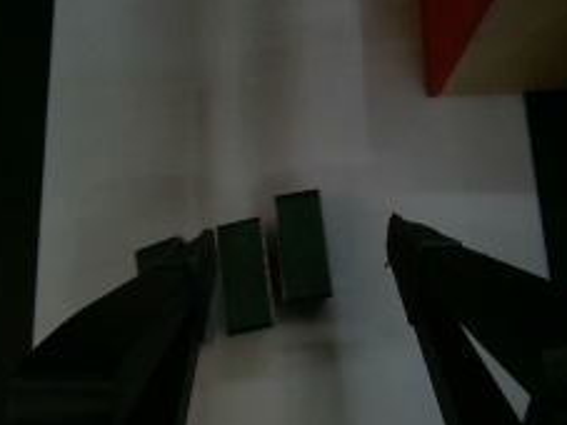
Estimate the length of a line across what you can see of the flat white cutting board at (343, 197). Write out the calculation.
Real span: about 27.1 cm
Endpoints: (43, 197), (535, 197)
Span in pixels = 535 - 43 = 492 px
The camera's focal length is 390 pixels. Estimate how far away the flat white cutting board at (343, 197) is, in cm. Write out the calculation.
Distance from the camera = focal length * real span / span in pixels = 390 * 27.1 / 492 = 21.5 cm
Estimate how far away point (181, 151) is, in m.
0.218
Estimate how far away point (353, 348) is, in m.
0.200
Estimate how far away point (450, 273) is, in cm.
10.2
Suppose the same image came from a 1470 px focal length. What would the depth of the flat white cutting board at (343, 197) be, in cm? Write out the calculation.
Distance from the camera = focal length * real span / span in pixels = 1470 * 27.1 / 492 = 81.0 cm
